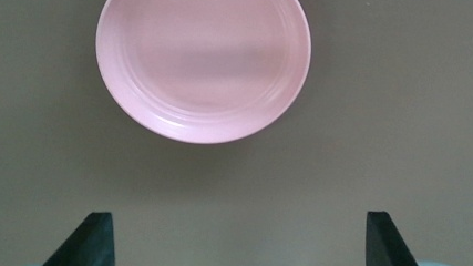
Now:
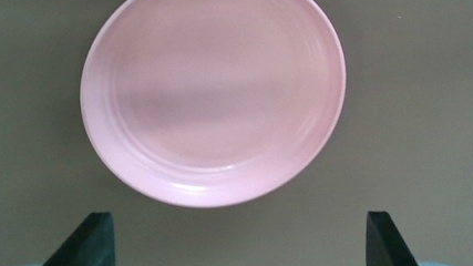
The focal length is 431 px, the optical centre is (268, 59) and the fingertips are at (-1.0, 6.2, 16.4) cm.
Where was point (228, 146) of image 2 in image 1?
[213, 97]
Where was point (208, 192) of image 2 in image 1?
[194, 131]
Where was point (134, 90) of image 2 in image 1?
[139, 42]
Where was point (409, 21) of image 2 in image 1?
[377, 10]
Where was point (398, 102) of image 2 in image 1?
[364, 81]
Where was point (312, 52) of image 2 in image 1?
[285, 28]
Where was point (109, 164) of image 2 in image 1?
[117, 99]
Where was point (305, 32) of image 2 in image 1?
[280, 10]
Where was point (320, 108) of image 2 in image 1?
[289, 75]
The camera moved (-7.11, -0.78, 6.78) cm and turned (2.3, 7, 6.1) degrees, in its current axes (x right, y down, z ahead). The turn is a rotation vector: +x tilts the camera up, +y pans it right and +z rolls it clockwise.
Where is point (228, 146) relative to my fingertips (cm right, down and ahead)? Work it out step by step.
Same point in image 1: (213, 97)
Lens distortion: small
Without the rotation = (213, 97) rotated by (-2.3, -7, -6.1) degrees = (164, 124)
Disparity in x = 164 - 228 = -64 px
Pixels from centre = 164 - 268 = -104 px
Depth = (focal length · move right - pixels from centre · move ahead) / disparity = (431 · (-7.11) - (-104) · 6.78) / (-64) = (-3064.41 - (-705.12)) / (-64) = -2359.29 / (-64) = 36.9 cm
Right of the camera = (x - centre x) · depth / focal length = (228 - 268) · 36.9 / 431 = -3.4 cm
Down from the camera = (y - centre y) · depth / focal length = (146 - 59) · 36.9 / 431 = 7.4 cm
Offset = (right, down, depth) - fingertips = (-3.4, 7.4, 36.9) - (-1.0, 6.2, 16.4) = (-2.4, 1.2, 20.5) cm
Between the fingers? no
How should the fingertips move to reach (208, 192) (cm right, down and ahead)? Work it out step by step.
Same point in image 1: (194, 131)
Lens distortion: small
Without the rotation = (194, 131) rotated by (-2.3, -7, -6.1) degrees = (147, 162)
Disparity in x = 147 - 208 = -61 px
Pixels from centre = 147 - 268 = -121 px
Depth = (focal length · move right - pixels from centre · move ahead) / disparity = (431 · (-7.11) - (-121) · 6.78) / (-61) = (-3064.41 - (-820.38)) / (-61) = -2244.03 / (-61) = 36.8 cm
Right of the camera = (x - centre x) · depth / focal length = (208 - 268) · 36.8 / 431 = -5.1 cm
Down from the camera = (y - centre y) · depth / focal length = (192 - 59) · 36.8 / 431 = 11.4 cm
Offset = (right, down, depth) - fingertips = (-5.1, 11.4, 36.8) - (-1.0, 6.2, 16.4) = (-4.1, 5.2, 20.4) cm
Between the fingers? no
